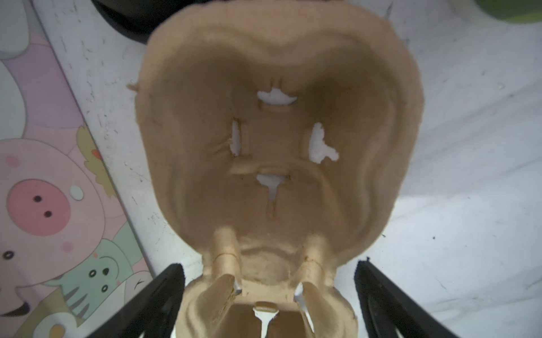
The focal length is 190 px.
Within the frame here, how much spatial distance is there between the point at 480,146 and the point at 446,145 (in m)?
0.019

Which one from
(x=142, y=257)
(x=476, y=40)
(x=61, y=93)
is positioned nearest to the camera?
(x=476, y=40)

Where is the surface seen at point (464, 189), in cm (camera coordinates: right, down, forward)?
(12.6, 1.5, 12.1)

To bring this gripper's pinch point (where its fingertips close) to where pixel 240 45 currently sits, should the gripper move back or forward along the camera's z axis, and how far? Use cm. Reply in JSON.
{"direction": "back", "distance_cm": 3.1}

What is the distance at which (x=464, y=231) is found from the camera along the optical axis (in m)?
0.130

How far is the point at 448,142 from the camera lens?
0.372 ft

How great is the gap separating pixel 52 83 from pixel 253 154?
0.430ft

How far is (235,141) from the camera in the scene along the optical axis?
4.44 inches

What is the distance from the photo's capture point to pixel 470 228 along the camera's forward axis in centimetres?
12.9

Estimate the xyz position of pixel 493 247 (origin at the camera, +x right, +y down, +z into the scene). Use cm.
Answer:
(15.8, 5.4, 13.3)

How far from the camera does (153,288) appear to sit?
0.250 ft

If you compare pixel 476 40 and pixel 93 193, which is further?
pixel 93 193

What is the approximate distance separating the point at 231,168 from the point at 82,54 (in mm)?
107

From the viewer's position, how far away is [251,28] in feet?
0.197

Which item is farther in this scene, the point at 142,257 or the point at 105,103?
the point at 142,257

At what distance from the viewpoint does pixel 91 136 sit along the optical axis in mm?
127

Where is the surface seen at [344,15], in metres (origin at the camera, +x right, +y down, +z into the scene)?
(0.023, -0.042, 0.056)

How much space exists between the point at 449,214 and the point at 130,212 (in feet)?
0.742

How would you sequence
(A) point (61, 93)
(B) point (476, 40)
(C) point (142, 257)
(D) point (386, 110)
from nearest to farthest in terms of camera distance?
(D) point (386, 110) < (B) point (476, 40) < (A) point (61, 93) < (C) point (142, 257)

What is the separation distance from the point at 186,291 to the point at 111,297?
0.079 m

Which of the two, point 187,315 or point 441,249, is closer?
point 187,315

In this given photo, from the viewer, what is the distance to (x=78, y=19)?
10.5cm

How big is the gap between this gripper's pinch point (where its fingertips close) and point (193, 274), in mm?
95

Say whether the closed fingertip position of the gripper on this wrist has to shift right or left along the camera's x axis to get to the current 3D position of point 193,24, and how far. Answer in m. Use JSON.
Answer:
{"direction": "left", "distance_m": 0.024}

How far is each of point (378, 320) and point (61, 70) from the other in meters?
0.210

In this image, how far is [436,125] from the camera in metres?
0.111

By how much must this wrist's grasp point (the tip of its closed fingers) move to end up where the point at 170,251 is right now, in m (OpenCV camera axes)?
(-0.078, 0.014, 0.057)
